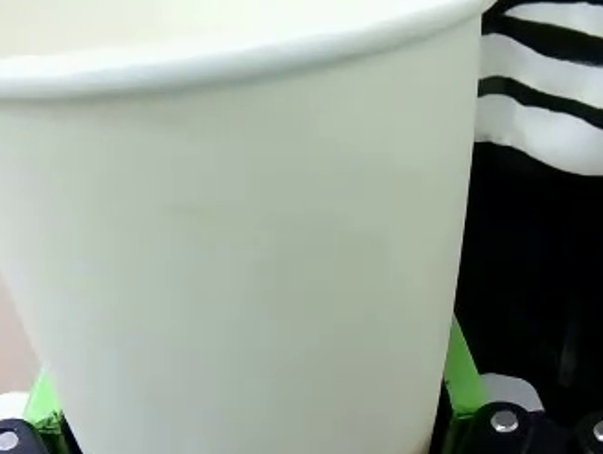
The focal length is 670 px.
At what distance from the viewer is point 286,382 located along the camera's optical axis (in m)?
0.08

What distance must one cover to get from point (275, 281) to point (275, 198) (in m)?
0.01

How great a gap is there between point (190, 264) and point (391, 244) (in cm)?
2.2

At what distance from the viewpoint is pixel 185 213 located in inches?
2.50

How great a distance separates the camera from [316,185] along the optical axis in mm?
65

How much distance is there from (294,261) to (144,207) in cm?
1.6

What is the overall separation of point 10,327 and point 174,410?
293 millimetres

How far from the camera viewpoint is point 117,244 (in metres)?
0.07

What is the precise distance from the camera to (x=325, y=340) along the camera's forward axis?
77 millimetres

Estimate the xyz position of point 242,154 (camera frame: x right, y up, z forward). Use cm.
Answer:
(-0.5, 0.7, 6.0)

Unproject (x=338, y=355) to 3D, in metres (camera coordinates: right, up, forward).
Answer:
(0.005, -0.015, 0.079)

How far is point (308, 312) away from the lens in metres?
0.07

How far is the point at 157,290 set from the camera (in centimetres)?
6.9

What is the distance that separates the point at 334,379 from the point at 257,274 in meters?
0.02

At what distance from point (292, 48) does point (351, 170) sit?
0.049ft

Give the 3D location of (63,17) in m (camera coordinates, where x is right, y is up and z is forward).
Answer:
(-0.043, 0.038, 0.113)

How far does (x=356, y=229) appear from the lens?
0.07 m

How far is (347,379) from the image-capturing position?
8.2 cm
